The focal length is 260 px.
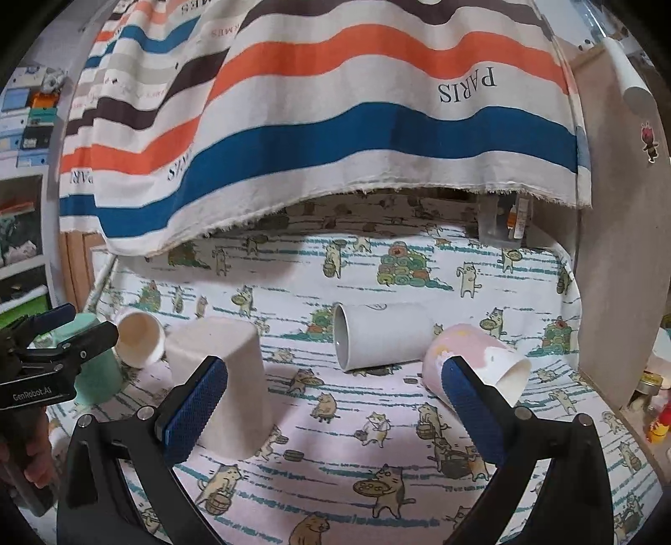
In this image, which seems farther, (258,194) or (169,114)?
(169,114)

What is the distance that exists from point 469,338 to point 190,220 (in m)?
0.358

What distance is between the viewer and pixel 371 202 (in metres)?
0.490

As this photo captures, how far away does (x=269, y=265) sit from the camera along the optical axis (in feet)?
1.286

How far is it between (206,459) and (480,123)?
486 mm

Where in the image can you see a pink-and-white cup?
(474, 361)

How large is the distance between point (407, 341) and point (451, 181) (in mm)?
249

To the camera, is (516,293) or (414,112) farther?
(516,293)

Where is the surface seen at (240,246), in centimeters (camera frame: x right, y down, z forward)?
(-15.5, -6.0, 39.5)

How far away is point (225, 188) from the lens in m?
0.274

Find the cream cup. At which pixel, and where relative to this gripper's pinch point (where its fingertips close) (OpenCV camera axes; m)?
[241,405], offset (-0.069, 0.052, 0.033)

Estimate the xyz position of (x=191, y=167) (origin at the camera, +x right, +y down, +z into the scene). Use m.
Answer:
(-0.193, -0.154, 0.280)

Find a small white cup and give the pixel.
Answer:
(139, 338)

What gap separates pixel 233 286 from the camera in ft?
1.343

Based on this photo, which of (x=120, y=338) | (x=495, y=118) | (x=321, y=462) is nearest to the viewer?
(x=321, y=462)

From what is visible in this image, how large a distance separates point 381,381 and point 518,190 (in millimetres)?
290

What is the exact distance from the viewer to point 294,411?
0.233m

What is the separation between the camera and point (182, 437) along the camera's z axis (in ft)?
0.205

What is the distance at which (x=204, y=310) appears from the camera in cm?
41.8

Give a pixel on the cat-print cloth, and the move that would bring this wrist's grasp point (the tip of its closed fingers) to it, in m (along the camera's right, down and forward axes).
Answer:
[378,440], offset (0.036, 0.102, 0.065)

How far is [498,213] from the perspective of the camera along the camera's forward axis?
305 mm

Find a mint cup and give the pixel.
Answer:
[94, 369]

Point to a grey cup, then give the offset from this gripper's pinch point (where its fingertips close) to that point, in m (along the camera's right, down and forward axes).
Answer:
[382, 342], offset (0.050, 0.029, 0.147)
